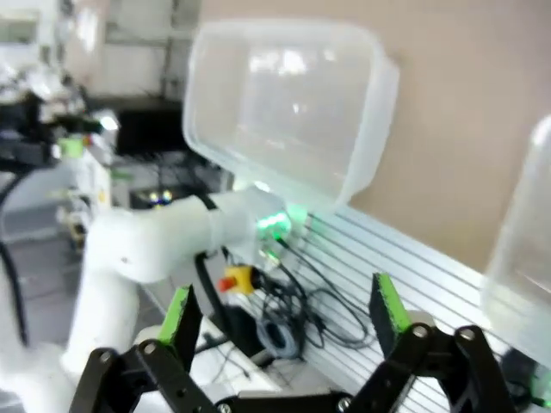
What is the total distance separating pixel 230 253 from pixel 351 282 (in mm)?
306

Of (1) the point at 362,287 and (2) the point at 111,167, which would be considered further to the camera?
(2) the point at 111,167

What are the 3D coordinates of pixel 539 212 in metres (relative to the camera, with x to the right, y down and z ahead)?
(0.281, -0.001, 0.248)

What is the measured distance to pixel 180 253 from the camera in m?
0.53

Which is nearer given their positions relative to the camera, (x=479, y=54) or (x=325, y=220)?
(x=479, y=54)

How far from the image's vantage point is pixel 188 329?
0.12 metres

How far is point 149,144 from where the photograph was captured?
5.102ft

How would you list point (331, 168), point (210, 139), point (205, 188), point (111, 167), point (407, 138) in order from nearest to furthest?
point (407, 138) < point (331, 168) < point (210, 139) < point (111, 167) < point (205, 188)

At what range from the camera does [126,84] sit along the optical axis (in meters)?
2.04

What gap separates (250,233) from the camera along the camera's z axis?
2.124ft

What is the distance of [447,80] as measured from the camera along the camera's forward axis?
29.8 centimetres

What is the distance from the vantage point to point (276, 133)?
50.1 cm

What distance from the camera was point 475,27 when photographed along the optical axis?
0.835 ft

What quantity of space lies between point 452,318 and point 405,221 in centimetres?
25.5

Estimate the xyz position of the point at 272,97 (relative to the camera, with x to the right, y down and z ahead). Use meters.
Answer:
(-0.006, -0.191, 0.493)

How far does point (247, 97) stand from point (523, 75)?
44.0cm

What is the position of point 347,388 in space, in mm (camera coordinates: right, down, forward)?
(176, 432, 673)

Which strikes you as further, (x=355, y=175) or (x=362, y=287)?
(x=362, y=287)

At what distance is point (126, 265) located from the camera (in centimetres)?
47.0

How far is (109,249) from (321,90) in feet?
1.36

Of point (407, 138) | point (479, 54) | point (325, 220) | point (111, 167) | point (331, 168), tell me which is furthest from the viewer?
point (111, 167)

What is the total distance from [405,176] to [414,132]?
0.182 feet

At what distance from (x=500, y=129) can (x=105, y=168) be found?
1.69 meters
